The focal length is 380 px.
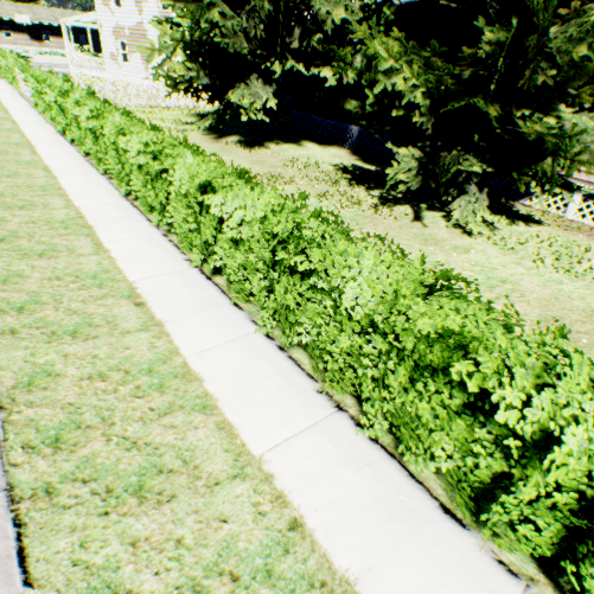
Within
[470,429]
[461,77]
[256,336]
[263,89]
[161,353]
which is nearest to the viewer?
[470,429]

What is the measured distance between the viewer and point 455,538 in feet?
10.9

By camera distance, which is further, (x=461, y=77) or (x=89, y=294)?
(x=461, y=77)

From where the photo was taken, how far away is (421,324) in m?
3.13

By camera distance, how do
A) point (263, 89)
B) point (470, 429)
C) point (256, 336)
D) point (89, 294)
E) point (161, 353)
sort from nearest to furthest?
point (470, 429)
point (161, 353)
point (256, 336)
point (89, 294)
point (263, 89)

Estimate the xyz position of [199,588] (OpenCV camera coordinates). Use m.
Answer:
(-0.72, 2.18, 2.92)

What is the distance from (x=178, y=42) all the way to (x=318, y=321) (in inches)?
501

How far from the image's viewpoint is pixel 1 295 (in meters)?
5.88

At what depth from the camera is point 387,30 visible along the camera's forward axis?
11.4m

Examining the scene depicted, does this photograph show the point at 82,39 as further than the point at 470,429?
Yes

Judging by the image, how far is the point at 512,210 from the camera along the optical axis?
1208 centimetres

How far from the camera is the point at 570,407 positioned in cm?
248

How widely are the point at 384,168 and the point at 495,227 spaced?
20.7 ft

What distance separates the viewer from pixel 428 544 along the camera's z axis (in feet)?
10.7

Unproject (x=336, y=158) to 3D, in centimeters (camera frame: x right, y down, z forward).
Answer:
(175, -610, 1647)

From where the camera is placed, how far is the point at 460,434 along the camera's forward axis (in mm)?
3253

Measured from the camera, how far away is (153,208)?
30.0 feet

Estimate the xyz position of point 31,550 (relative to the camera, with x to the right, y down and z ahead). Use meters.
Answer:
(-2.05, 1.97, 3.07)

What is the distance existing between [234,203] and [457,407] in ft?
12.9

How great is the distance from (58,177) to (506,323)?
11.9 meters

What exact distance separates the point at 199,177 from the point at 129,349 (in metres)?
2.84

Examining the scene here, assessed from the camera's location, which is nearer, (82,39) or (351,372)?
(351,372)

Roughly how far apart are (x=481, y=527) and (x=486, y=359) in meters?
1.69
